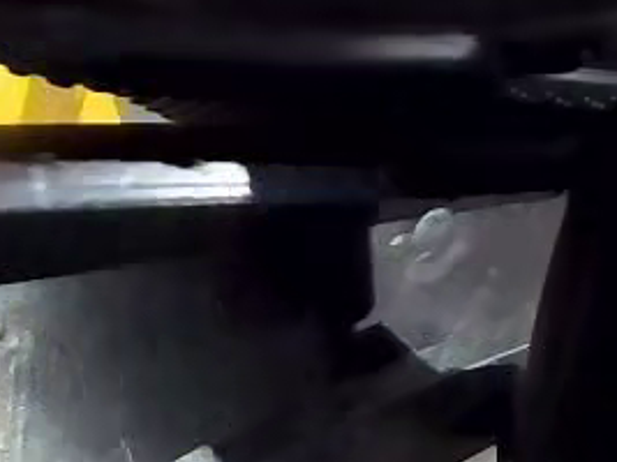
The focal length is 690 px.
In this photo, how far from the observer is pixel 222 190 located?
73 millimetres

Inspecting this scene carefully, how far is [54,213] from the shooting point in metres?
0.070

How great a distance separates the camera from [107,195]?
0.070 metres

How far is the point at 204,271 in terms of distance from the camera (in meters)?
0.081

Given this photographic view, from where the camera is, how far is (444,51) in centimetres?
5.9

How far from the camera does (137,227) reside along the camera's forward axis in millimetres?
74

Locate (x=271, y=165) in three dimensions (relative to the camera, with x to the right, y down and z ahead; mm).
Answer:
(-4, -7, 73)

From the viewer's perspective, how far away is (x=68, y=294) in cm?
7.8

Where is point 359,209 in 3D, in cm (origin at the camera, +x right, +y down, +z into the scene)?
(0.6, -0.2, 7.9)

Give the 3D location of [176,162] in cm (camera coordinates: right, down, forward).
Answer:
(-1.2, -0.6, 7.0)

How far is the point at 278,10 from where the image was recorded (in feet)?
0.180

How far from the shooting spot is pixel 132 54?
0.211ft
